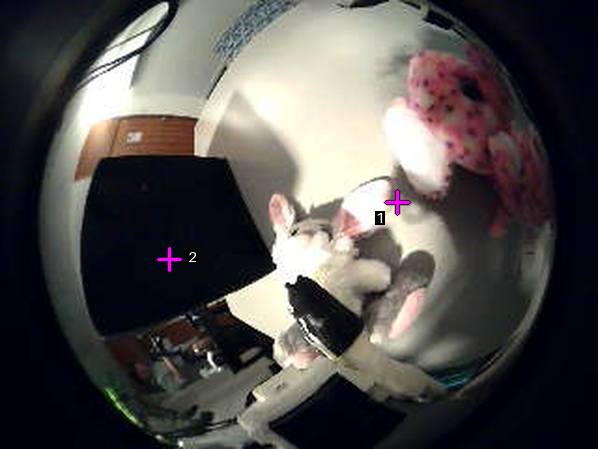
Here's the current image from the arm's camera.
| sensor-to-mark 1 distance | 4.4in. |
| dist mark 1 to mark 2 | 9.9in. |
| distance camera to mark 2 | 5.1in. |
